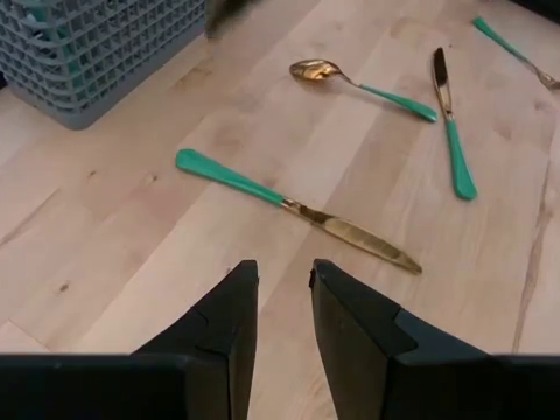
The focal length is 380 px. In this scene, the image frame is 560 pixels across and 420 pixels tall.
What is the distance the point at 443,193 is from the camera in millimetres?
374

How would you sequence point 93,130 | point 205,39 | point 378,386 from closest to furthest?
point 378,386
point 93,130
point 205,39

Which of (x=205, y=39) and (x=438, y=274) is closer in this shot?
(x=438, y=274)

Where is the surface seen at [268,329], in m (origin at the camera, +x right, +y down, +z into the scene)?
(-0.008, 0.085, 0.267)

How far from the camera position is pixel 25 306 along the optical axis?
0.233m

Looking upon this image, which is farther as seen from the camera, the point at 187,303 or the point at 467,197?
the point at 467,197

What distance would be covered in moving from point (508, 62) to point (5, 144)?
1.904 ft

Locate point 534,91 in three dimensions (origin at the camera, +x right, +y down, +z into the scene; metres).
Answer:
(0.315, -0.147, 0.490)

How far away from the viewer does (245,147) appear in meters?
0.347

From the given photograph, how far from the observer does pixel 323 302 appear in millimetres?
93

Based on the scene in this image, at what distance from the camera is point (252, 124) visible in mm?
363

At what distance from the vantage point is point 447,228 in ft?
1.160

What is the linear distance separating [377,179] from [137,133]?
224 mm

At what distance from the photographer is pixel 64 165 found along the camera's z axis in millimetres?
297

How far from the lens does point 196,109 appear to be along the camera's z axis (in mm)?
357

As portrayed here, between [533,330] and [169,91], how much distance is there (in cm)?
38.1

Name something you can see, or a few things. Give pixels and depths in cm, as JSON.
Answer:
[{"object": "spoon", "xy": [362, 86], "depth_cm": 42.1}]

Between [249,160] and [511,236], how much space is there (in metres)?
0.255
